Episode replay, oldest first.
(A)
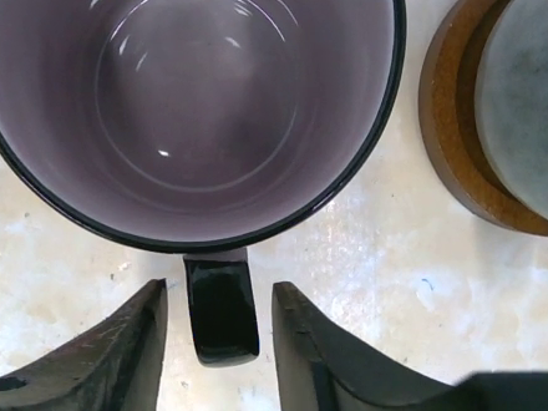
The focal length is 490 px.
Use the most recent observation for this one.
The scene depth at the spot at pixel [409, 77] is 19.9 cm.
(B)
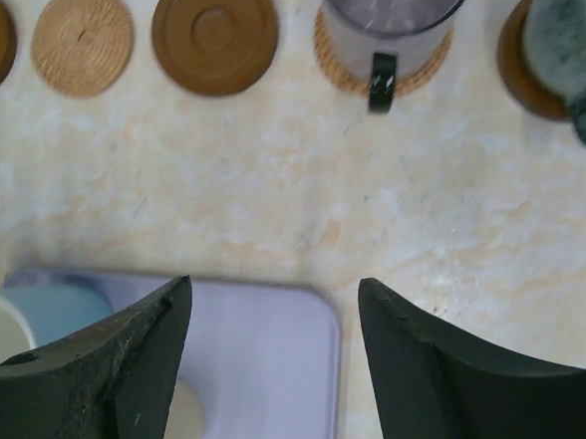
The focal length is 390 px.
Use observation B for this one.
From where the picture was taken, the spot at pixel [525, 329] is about 29.5 cm away.
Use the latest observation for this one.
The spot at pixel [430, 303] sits 30.5 cm from the camera.
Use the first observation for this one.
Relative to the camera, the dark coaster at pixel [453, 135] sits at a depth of 19.1 cm.
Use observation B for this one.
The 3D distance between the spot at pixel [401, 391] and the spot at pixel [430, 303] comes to 22.5 cm.
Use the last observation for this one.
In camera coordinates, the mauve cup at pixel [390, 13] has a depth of 30.9 cm.
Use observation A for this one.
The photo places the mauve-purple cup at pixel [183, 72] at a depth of 17.9 cm.
